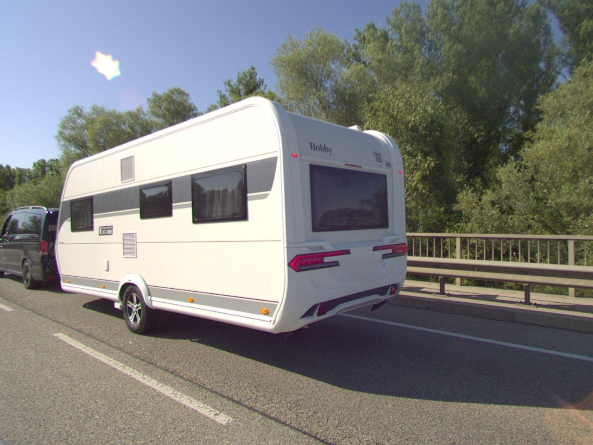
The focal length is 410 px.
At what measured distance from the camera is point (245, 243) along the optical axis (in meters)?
3.92

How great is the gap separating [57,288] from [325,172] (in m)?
8.23

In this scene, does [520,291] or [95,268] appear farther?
[520,291]

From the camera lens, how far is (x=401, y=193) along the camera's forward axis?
14.2 feet

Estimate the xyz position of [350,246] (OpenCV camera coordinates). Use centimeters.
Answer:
(45, 20, 343)

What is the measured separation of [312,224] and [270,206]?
0.59 meters

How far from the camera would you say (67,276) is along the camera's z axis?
8587mm

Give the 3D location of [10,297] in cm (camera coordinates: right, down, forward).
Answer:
(-571, 144, 813)

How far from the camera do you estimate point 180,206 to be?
5372mm

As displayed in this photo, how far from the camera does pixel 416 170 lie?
185 inches

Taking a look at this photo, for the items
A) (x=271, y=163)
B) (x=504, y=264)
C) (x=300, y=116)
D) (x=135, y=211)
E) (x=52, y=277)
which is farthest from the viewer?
(x=52, y=277)

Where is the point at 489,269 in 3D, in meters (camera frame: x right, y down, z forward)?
(3.00, 0.71, 6.34)

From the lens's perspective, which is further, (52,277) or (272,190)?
(52,277)

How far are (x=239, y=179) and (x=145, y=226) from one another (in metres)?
1.83

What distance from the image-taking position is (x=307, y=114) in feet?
11.1

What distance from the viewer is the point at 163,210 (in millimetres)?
5058

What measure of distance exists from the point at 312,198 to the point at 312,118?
0.63m

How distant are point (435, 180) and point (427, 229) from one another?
0.58 meters

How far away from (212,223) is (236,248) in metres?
0.45

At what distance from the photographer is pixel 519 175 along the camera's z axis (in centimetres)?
886

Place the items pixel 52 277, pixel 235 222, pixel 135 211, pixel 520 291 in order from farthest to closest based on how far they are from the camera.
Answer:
pixel 52 277, pixel 520 291, pixel 135 211, pixel 235 222

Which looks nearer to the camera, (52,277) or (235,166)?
(235,166)

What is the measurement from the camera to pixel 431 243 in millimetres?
4602
